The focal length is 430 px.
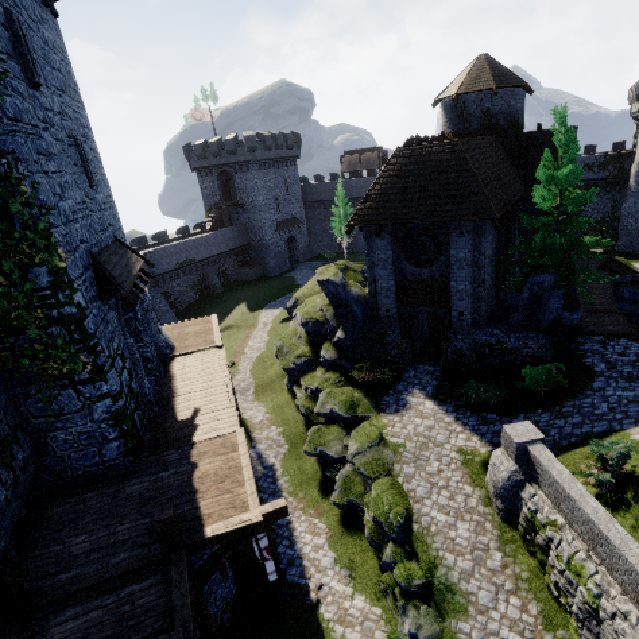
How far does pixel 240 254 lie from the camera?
2312 inches

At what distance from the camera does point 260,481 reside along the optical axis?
1990 cm

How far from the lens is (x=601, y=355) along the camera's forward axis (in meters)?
17.6

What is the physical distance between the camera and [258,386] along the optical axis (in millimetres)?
28607

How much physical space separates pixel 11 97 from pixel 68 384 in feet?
21.7

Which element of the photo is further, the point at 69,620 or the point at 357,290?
the point at 357,290

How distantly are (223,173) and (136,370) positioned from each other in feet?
161

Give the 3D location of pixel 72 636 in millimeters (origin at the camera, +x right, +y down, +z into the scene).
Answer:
(-4517, 5844, 7878)

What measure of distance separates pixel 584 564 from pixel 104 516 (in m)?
12.2

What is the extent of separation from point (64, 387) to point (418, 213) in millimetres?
15331

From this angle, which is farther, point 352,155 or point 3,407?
point 352,155

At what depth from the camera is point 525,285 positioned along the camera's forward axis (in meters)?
20.0

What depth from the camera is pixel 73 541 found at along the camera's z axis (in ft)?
33.1

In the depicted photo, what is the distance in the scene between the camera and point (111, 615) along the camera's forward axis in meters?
8.16

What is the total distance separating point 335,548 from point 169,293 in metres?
39.3

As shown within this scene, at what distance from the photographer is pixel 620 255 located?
150 feet

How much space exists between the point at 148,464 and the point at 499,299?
17172 millimetres

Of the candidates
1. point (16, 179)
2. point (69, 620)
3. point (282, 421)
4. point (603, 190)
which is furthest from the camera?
point (603, 190)

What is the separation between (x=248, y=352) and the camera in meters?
34.2

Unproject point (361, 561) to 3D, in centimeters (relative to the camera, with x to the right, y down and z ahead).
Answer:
(155, 872, 1490)

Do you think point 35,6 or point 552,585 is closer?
point 552,585

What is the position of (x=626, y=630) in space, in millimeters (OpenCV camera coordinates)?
(6868, 6958, 8782)

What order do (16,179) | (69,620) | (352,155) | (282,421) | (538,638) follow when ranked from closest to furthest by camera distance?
(69,620)
(16,179)
(538,638)
(282,421)
(352,155)
